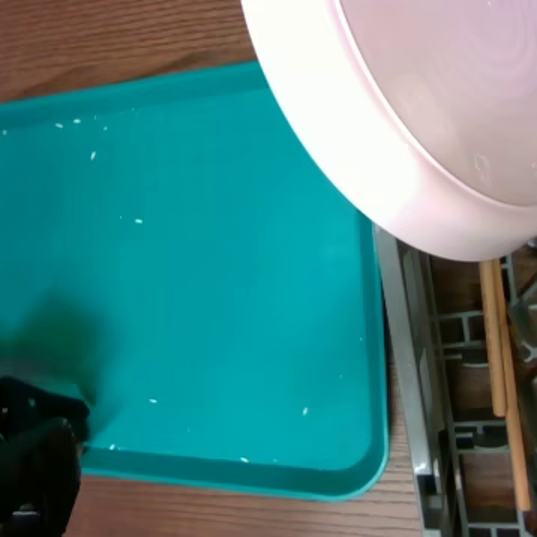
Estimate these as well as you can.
Q1. Figure out whether the teal tray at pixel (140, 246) lies left or right of the hand.
A1. left

Q2. What is the vertical displacement of the white bowl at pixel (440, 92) from the gripper axis in the gripper frame in mm?
A2. up by 58

Q3. How far do the fingertips need to slide left or right to match up with the white bowl in mm?
A3. right by 41

Q4. Let me know the depth of the teal tray. (Unit: mm) Just the number.
A4. 370

Q5. how much further does the gripper need to advance to be level with the white bowl
(Unit: mm) Just the number.
A5. 88

